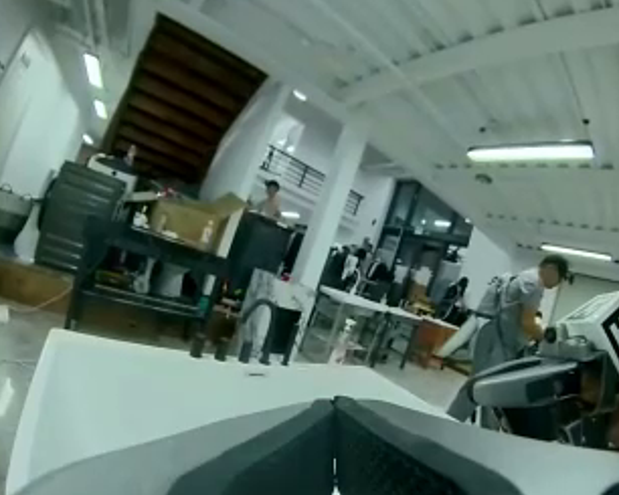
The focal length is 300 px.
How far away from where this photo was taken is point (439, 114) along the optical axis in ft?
8.732

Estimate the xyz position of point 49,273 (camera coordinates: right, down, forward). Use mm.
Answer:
(-2016, 201, 1981)

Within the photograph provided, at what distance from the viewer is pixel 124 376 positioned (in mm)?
883

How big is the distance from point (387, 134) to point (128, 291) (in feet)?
10.702

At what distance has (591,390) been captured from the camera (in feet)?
0.685

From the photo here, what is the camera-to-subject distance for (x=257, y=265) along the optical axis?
3.133 meters

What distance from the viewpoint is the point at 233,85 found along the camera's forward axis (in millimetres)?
3146

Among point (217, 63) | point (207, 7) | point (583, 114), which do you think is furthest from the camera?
point (217, 63)

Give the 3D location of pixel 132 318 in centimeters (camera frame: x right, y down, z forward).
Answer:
(-147.9, 58.8, 233.6)

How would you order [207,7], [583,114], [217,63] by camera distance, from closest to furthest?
[583,114]
[207,7]
[217,63]

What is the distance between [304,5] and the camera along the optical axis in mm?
2035

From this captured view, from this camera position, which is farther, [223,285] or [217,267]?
[223,285]

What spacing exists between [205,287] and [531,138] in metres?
3.586

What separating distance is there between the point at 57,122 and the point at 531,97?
6815 mm

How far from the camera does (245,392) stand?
1.131m

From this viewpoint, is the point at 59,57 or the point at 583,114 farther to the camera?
the point at 59,57

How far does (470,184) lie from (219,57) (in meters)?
3.808

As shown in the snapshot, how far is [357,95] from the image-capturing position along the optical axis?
112.27 inches

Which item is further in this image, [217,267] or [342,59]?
[342,59]

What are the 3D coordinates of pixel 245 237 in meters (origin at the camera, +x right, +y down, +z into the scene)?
(-0.649, -0.103, 3.083)

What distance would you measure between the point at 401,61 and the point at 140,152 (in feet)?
11.398

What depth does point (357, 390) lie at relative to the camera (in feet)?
4.576

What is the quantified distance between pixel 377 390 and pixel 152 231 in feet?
6.423
